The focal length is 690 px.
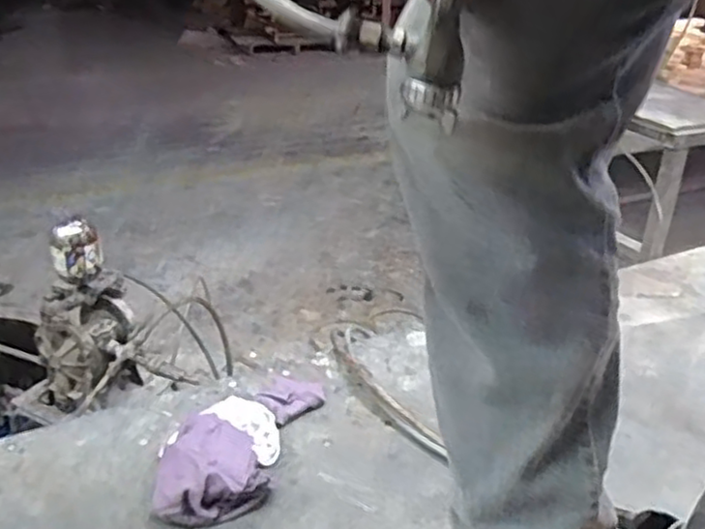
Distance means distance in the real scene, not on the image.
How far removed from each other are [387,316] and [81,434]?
1.462 metres

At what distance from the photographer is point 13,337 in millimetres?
1673

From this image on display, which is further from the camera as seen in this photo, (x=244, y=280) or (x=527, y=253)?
(x=244, y=280)

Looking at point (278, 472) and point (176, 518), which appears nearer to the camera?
point (176, 518)

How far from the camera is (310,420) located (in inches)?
36.94

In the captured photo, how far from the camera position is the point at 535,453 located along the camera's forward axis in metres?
0.473

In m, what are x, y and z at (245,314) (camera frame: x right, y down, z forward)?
(-0.347, 0.163, 2.259)

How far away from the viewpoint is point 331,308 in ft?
7.703

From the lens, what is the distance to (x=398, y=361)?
3.488ft

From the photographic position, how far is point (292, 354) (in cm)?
209.5

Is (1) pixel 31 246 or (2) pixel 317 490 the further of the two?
(1) pixel 31 246

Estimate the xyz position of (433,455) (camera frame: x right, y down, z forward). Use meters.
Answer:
(0.104, 0.245, 0.888)

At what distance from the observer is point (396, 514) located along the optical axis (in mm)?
801

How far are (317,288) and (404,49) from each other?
6.949 ft

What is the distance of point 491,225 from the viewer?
0.423 m

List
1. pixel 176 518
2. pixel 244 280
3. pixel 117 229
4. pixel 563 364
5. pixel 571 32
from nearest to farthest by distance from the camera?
pixel 571 32, pixel 563 364, pixel 176 518, pixel 244 280, pixel 117 229

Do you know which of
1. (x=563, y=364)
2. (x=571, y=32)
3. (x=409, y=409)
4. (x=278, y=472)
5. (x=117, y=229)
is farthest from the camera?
(x=117, y=229)

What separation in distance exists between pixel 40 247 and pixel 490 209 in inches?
102.15

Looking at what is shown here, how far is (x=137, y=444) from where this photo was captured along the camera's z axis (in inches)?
35.04

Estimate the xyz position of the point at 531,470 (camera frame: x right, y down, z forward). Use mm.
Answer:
(124, 143, 479)

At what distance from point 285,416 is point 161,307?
0.488m

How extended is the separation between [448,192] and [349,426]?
1.879 feet

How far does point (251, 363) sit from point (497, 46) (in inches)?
68.26
